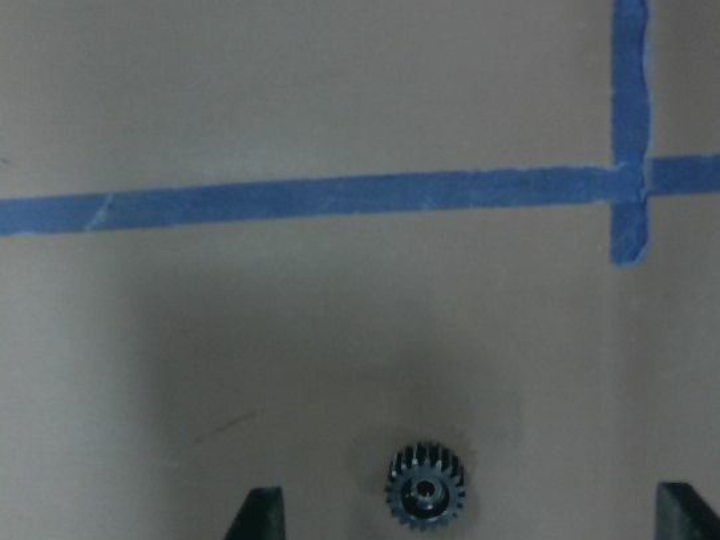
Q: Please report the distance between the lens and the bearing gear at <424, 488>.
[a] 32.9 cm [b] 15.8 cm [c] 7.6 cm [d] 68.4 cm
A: b
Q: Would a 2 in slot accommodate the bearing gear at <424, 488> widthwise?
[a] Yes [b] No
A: a
